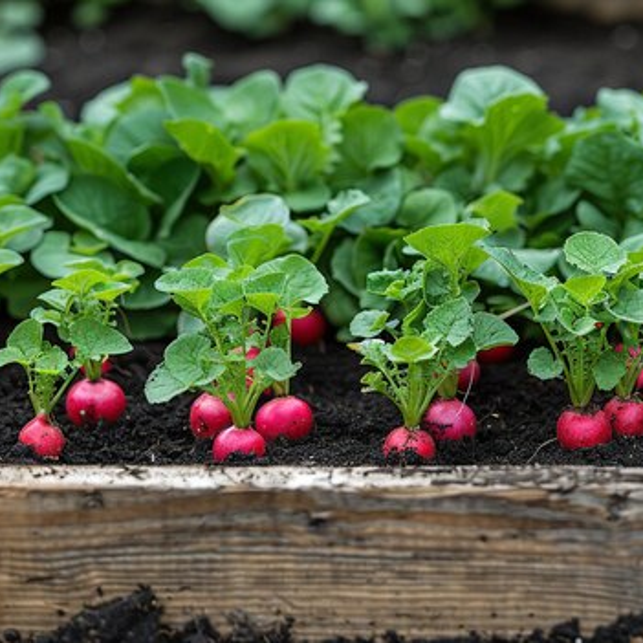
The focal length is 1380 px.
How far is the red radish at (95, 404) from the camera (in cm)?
255.5
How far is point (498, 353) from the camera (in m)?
2.797
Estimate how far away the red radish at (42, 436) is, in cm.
245.5
